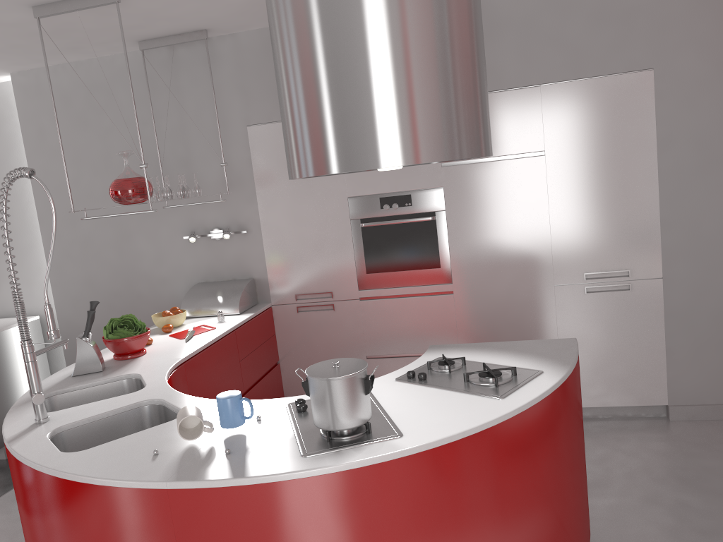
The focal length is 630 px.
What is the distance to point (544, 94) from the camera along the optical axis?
3570mm

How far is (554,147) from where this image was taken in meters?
3.61

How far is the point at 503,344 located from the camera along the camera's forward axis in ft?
8.58

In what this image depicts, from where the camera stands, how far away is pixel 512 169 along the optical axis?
3676 millimetres

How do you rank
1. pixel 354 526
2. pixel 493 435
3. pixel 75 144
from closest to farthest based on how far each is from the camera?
pixel 354 526 → pixel 493 435 → pixel 75 144

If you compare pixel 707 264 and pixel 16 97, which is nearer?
pixel 707 264

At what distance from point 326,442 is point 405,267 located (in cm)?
219

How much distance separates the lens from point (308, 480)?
66.1 inches

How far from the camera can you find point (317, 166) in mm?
1753

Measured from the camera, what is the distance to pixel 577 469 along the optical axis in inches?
89.9

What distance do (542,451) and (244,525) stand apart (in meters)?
0.97

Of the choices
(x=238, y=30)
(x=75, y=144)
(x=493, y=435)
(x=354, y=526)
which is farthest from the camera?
(x=75, y=144)

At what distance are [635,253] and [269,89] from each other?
2406 mm

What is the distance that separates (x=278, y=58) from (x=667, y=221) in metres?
2.65

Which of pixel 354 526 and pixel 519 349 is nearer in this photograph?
pixel 354 526

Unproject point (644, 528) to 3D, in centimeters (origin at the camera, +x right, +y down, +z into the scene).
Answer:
(122, 111, 271)

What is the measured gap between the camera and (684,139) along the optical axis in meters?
3.46

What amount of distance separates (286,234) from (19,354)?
7.18 feet

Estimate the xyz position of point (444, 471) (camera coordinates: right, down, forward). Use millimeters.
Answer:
(237, 572, 1788)

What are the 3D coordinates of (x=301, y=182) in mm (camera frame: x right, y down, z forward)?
(-378, -561, 3963)

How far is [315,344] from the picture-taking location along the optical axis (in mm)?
4129

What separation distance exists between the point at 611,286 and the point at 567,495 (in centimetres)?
181
